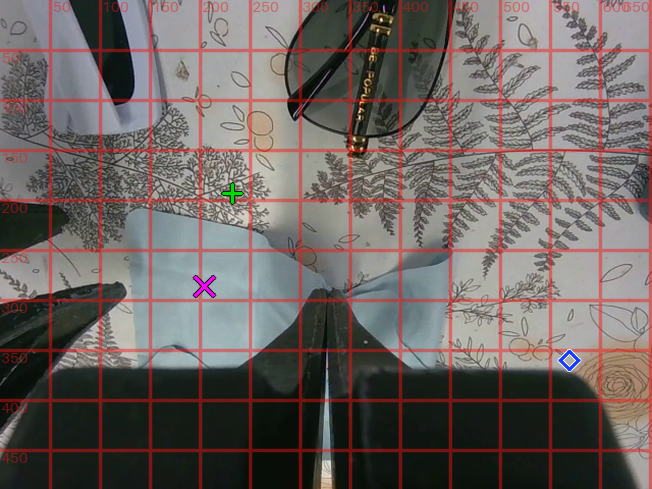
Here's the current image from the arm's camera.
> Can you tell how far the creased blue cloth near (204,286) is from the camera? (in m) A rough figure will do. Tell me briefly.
0.20 metres from the camera.
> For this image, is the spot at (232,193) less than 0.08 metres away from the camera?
No
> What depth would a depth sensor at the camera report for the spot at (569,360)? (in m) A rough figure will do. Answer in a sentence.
The spot at (569,360) sits about 0.18 metres away.
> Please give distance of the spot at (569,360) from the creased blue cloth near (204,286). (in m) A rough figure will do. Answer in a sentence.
That's roughly 0.17 metres.
